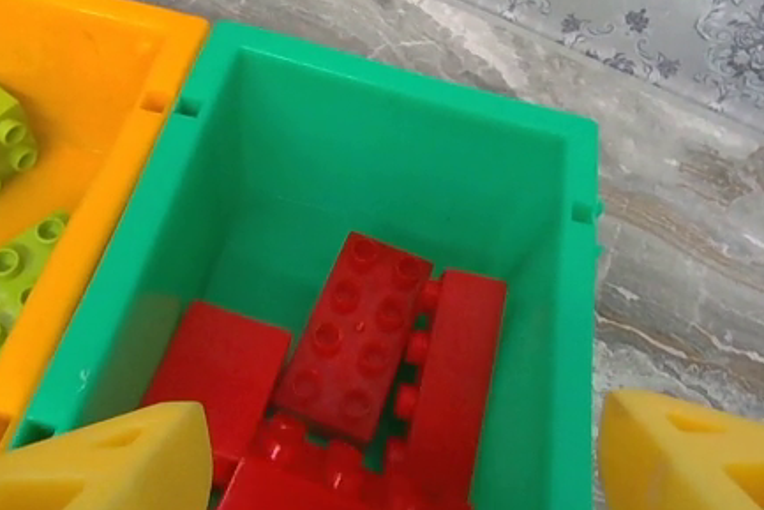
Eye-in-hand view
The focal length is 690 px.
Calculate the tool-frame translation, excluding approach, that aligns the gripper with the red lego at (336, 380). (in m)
left 0.019 metres; down 0.074 metres
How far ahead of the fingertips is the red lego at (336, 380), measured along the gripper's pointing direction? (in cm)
9.1 centimetres
